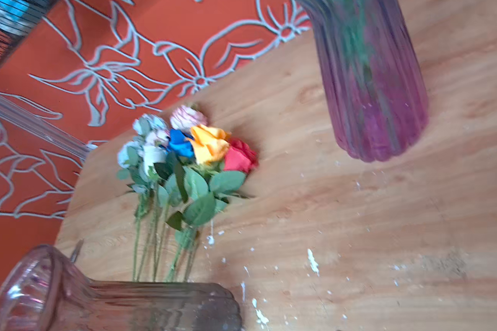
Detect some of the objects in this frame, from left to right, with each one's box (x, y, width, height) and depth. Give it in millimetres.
white artificial flower: [142, 144, 25, 35]; 472 mm
white artificial flower: [142, 114, 27, 17]; 558 mm
white artificial flower: [146, 129, 23, 17]; 523 mm
blue artificial rose: [168, 130, 26, 29]; 466 mm
pink artificial flower: [170, 105, 37, 25]; 481 mm
yellow artificial rose: [191, 125, 39, 39]; 379 mm
red artificial rose: [223, 138, 35, 36]; 391 mm

